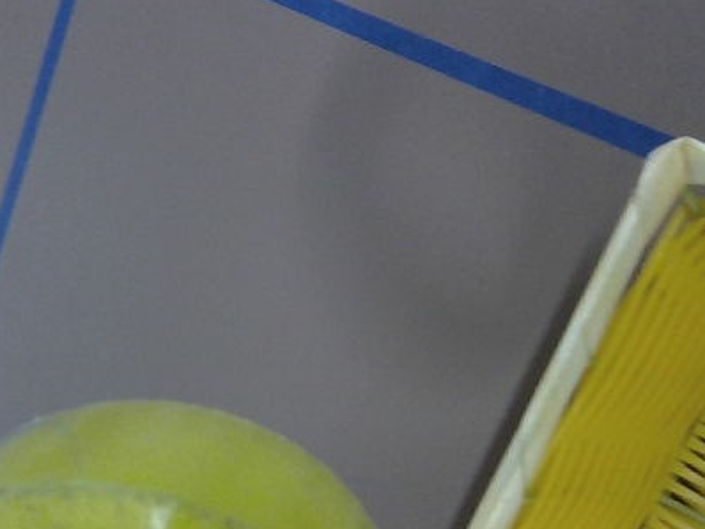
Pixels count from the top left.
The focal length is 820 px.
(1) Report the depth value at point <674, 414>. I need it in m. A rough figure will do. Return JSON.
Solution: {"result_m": 0.26}
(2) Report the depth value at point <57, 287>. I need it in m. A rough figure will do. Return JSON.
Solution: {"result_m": 0.41}
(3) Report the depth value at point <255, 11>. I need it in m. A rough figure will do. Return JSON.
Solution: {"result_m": 0.35}
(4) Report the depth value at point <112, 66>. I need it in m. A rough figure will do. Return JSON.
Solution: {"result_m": 0.38}
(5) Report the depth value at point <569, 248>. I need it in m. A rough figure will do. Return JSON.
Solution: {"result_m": 0.29}
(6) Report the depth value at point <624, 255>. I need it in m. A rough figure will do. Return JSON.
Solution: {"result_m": 0.22}
